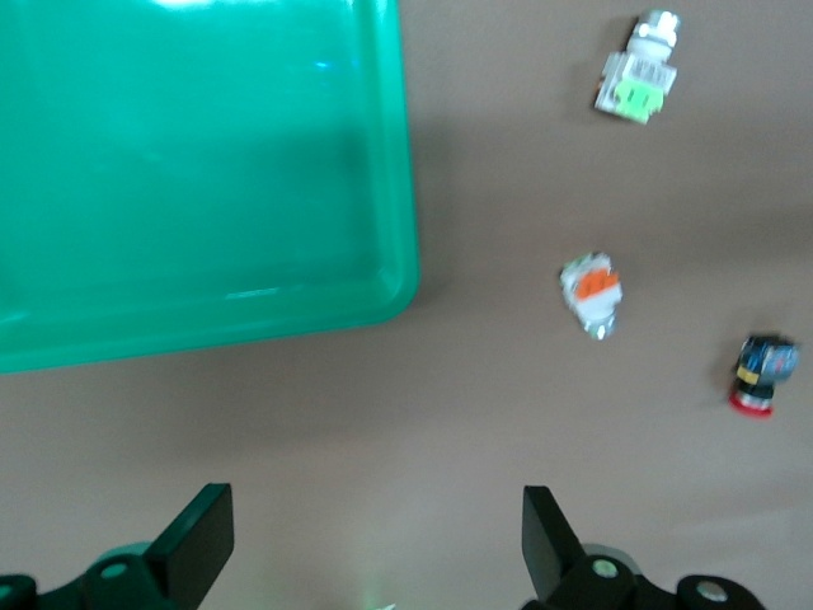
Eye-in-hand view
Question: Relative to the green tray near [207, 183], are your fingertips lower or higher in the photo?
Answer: Lower.

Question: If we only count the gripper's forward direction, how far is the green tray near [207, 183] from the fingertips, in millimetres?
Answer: About 177 millimetres.

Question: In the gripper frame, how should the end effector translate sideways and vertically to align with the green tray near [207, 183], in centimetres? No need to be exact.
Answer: Left 13 centimetres / up 13 centimetres.

